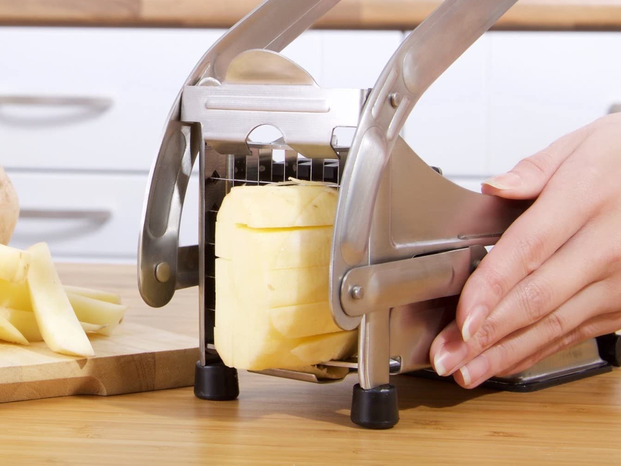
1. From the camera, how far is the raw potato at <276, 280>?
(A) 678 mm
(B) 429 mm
(A) 678 mm
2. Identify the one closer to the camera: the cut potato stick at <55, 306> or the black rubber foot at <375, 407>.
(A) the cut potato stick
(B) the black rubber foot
(B) the black rubber foot
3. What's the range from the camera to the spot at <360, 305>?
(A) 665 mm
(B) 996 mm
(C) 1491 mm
(A) 665 mm
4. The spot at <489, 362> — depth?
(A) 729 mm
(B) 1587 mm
(A) 729 mm
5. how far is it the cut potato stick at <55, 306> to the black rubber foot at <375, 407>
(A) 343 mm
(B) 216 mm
(B) 216 mm
